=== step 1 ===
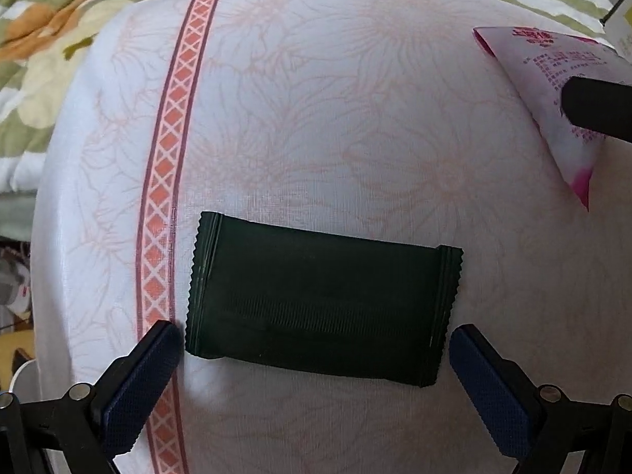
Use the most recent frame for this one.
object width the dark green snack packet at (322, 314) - 5.1 cm
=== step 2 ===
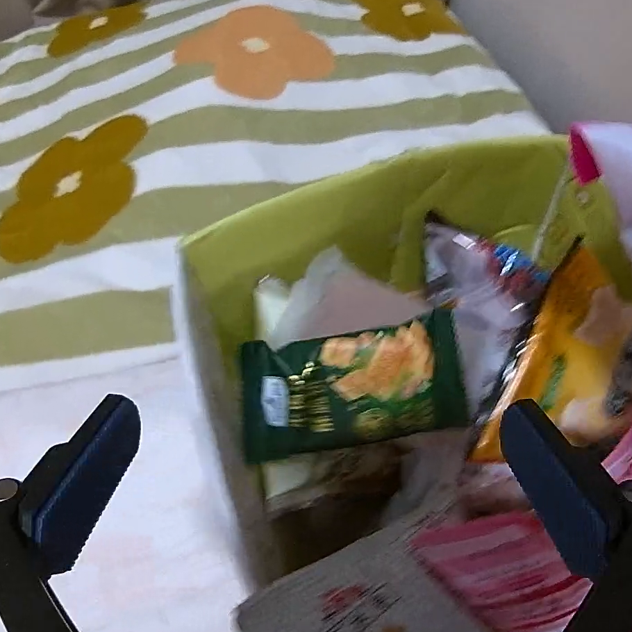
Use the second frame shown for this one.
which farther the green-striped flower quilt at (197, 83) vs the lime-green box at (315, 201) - the green-striped flower quilt
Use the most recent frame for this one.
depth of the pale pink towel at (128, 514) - 23.7 cm
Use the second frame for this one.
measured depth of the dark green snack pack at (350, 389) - 18.8 cm
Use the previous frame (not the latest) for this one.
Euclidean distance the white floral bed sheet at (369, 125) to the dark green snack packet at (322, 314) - 7.9 cm
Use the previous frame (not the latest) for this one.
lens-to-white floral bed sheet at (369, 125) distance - 12.8 cm
